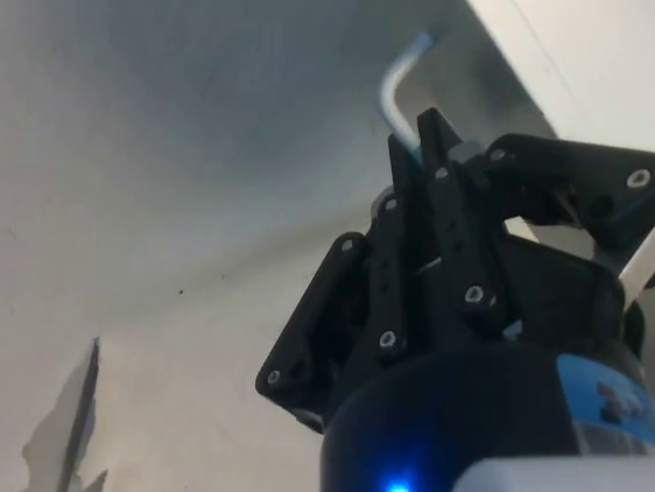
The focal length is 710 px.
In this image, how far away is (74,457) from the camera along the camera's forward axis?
0.564m

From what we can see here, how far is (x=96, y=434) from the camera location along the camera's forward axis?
560 mm

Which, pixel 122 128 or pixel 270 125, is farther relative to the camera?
pixel 270 125

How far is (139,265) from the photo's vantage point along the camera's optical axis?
0.530 m

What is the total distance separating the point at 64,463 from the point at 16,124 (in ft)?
0.875

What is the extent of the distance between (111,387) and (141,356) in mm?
33

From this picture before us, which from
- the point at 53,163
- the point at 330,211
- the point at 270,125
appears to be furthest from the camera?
the point at 330,211

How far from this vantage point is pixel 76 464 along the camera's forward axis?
56.4 cm

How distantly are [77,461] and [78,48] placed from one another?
0.314 metres

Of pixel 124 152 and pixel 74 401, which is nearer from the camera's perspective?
pixel 124 152

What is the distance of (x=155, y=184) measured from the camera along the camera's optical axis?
1.687 ft

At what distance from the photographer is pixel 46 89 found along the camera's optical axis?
1.541ft

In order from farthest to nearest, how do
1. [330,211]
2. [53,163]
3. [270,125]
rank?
[330,211]
[270,125]
[53,163]

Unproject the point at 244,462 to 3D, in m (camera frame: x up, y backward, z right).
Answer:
(-0.188, -0.619, -0.073)

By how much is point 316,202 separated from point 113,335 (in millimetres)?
185

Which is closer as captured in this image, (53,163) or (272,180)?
(53,163)

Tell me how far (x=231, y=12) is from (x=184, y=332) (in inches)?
9.58

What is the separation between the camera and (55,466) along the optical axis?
56.1cm

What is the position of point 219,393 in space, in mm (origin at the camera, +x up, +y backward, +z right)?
(-122, -589, -89)

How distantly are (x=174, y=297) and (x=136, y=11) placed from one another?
0.208 meters

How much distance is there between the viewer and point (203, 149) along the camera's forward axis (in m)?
0.517

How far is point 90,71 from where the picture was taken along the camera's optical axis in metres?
0.475

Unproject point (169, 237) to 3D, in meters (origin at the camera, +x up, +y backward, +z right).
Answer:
(0.006, -0.530, -0.118)
